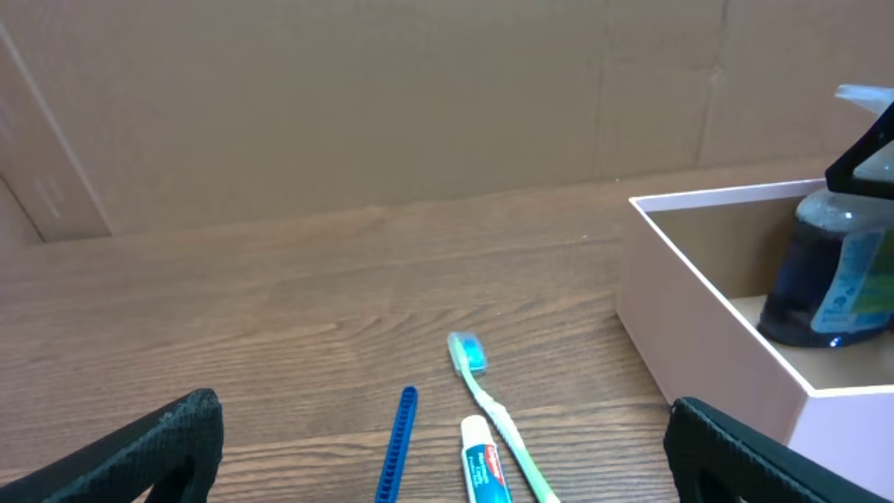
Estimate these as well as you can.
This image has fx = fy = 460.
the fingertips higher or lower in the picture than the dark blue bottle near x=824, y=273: lower
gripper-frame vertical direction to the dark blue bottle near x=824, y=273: down
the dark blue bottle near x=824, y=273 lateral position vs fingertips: right by 24.2 cm
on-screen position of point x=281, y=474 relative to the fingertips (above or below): below
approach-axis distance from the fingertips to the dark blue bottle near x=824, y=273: 18.4 cm
